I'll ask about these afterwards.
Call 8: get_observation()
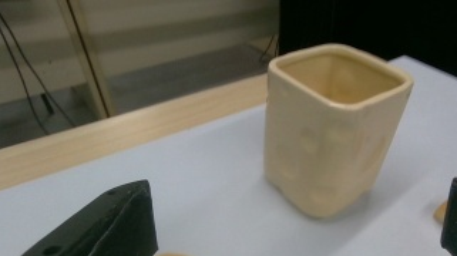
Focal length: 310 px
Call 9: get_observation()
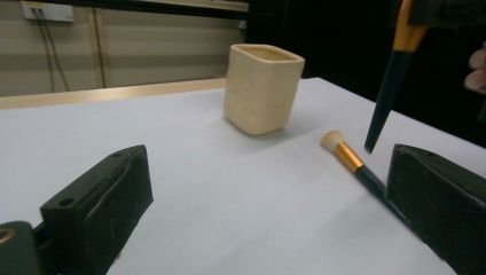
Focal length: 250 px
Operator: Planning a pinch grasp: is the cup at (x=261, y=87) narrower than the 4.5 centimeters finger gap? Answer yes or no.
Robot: no
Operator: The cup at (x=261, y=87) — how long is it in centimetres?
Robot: 13.9
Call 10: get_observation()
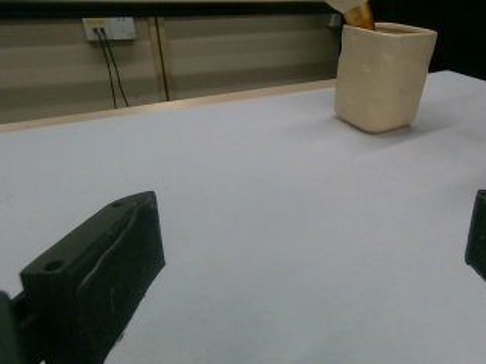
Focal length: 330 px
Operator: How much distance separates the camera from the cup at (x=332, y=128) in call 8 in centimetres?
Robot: 19.0
